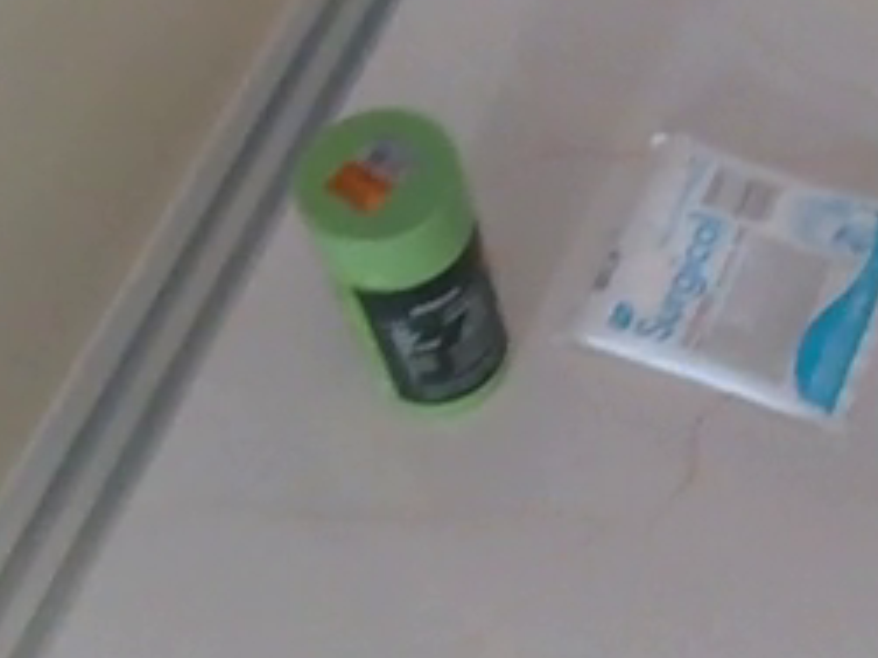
If I tell you to grab whichever is farther right in the image, which do you take, the packet @ (746, 274) or the green bottle @ (407, 260)?
the packet

If the green bottle @ (407, 260) started tipping sideways toward the packet @ (746, 274), which side of the green bottle @ (407, 260), right or left as the camera sees it, would need a brace?
right

